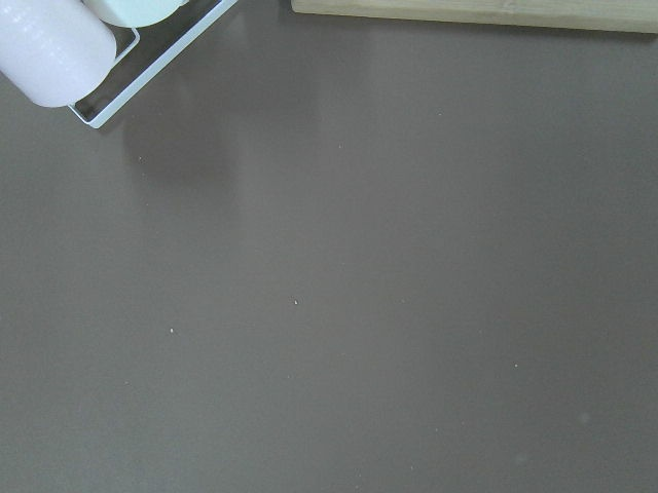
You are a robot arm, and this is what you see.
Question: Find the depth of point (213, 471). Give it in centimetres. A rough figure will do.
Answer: 40 cm

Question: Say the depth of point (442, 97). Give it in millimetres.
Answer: 415 mm

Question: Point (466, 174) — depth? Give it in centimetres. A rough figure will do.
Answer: 41 cm

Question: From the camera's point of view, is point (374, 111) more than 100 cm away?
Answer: no

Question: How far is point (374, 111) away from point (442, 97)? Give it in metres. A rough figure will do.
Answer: 0.06 m

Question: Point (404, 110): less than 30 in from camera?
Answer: yes

